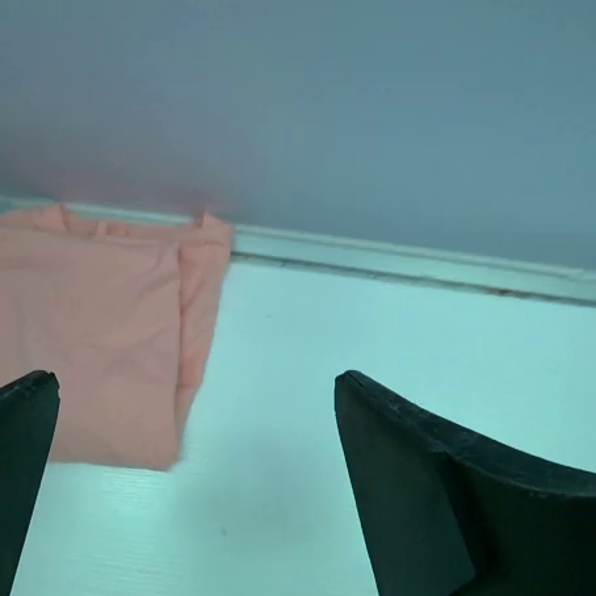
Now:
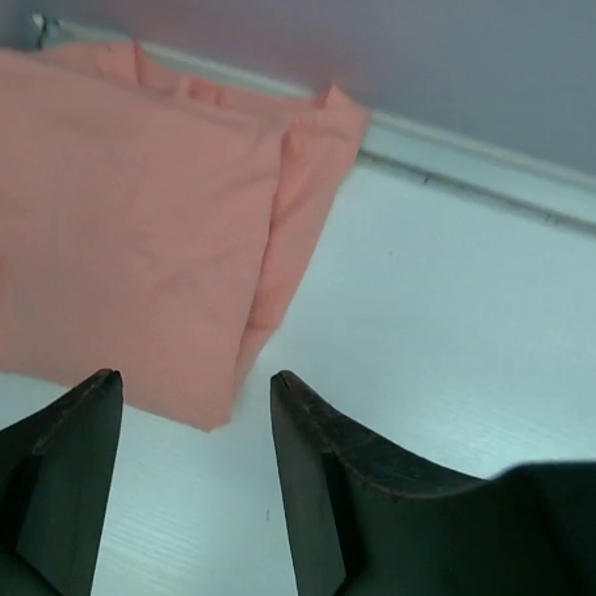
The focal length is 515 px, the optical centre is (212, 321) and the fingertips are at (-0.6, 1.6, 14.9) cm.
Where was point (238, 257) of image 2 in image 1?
[162, 337]
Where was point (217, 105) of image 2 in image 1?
[127, 237]
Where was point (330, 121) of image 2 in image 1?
[207, 235]
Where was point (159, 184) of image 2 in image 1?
[94, 296]
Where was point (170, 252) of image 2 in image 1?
[110, 342]
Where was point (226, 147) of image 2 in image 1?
[138, 263]
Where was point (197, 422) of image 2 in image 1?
[151, 464]
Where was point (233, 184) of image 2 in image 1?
[148, 287]
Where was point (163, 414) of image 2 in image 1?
[123, 464]
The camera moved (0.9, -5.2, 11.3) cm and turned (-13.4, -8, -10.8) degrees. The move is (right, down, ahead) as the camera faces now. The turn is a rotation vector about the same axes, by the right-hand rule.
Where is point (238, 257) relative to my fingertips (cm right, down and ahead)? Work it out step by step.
Match in image 1: (162, 337)
Lens distortion: small
With the camera's turn undone = (162, 337) rotated by (13.4, 8, 10.8) degrees = (243, 213)
Disparity in y = 213 − 257 = -44 px
Pixels from centre = 213 − 321 = -108 px
Depth = (focal length × move down − pixels from centre × move ahead) ÷ disparity = (515 × (-5.2) − (-108) × 11.3) ÷ (-44) = (-2678 − (-1220.4)) ÷ (-44) = -1457.6 ÷ (-44) = 33.1 cm
Right of the camera = (x − centre x) × depth ÷ focal length = (238 − 212) × 33.1 ÷ 515 = 1.7 cm
Down from the camera = (y − centre y) × depth ÷ focal length = (257 − 321) × 33.1 ÷ 515 = -4.1 cm
From the fingertips = (right, down, depth) − fingertips = (1.7, -4.1, 33.1) − (-0.6, 1.6, 14.9) = (2.3, -5.7, 18.2) cm
Between the fingers? no
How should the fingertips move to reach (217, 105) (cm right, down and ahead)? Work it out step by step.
Match in image 1: (127, 237)
Lens distortion: small
With the camera's turn undone = (127, 237) rotated by (13.4, 8, 10.8) degrees = (226, 99)
Disparity in x = 226 − 217 = 9 px, too small to triangulate
Depth ≈ 34.1 cm
Right of the camera = (x − centre x) × depth ÷ focal length = (217 − 212) × 34.1 ÷ 515 = 0.3 cm
Down from the camera = (y − centre y) × depth ÷ focal length = (105 − 321) × 34.1 ÷ 515 = -14.3 cm
From the fingertips = (right, down, depth) − fingertips = (0.3, -14.3, 34.1) − (-0.6, 1.6, 14.9) = (0.9, -15.9, 19.2) cm
Between the fingers? no
